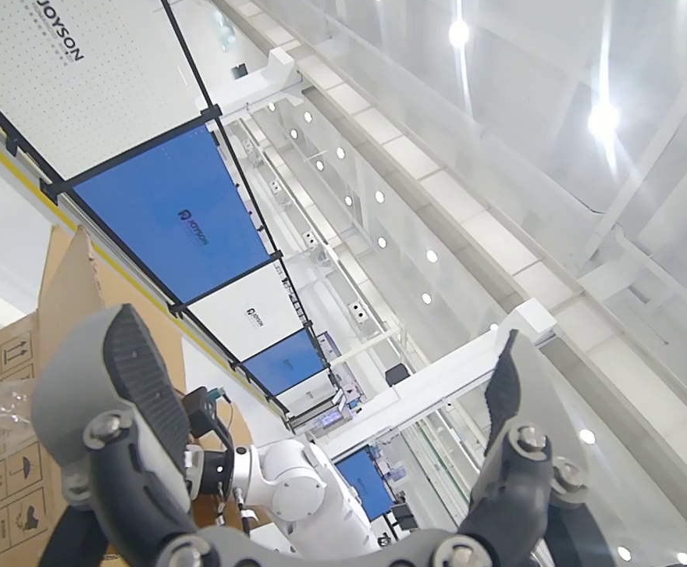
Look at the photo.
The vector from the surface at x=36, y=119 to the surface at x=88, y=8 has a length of 65cm.
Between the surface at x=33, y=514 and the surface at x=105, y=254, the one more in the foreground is the surface at x=33, y=514.
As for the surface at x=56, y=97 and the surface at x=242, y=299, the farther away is the surface at x=242, y=299.
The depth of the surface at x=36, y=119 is 197cm.
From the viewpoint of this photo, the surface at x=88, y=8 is 178cm away.
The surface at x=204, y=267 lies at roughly 335cm from the camera.
